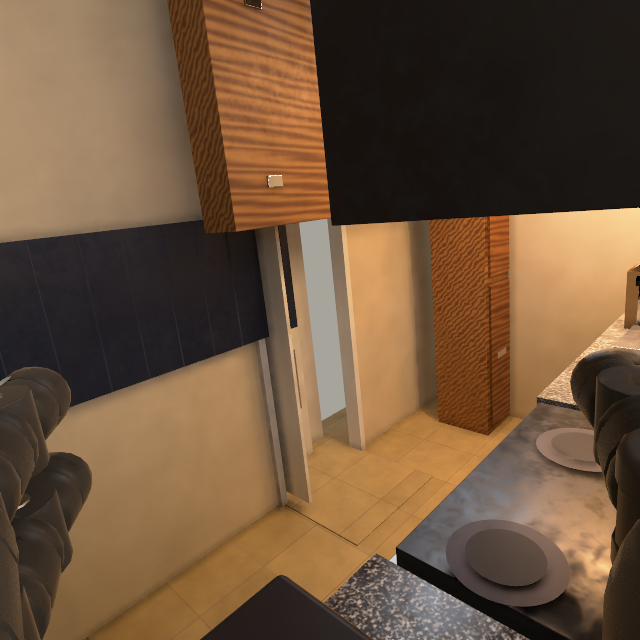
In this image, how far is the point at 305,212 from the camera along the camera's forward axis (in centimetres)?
182.4

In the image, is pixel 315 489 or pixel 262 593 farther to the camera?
pixel 315 489

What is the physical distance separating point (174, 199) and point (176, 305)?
0.425 m

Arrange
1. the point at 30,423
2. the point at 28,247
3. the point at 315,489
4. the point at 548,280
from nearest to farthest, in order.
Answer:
the point at 30,423 → the point at 28,247 → the point at 315,489 → the point at 548,280

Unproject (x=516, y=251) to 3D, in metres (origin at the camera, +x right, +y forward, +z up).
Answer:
(1.194, 2.802, 0.416)

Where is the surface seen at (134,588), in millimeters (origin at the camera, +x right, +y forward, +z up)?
(-761, 1891, -1102)

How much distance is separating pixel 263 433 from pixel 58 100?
5.321 feet

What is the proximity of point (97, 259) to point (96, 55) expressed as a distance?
70.2 cm

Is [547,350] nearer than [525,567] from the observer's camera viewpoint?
No

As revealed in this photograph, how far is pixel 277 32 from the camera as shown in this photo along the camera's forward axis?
1643 millimetres

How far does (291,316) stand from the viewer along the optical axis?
2313mm

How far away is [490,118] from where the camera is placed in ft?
1.607

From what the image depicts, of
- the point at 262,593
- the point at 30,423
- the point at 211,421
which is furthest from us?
the point at 211,421

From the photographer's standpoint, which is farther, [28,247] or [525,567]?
[28,247]

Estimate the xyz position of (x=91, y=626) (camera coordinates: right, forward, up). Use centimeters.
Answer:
(-88.1, 177.8, -118.2)

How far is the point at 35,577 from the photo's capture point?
10.5cm

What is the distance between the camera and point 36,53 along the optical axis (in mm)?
1469

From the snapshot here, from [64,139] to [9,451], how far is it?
1.769 metres

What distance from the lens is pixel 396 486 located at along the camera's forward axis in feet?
8.124

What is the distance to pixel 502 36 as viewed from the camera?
46.2 cm

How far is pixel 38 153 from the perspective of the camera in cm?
149.9

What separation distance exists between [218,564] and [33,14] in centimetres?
219.6

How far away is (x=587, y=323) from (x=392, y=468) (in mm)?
1385
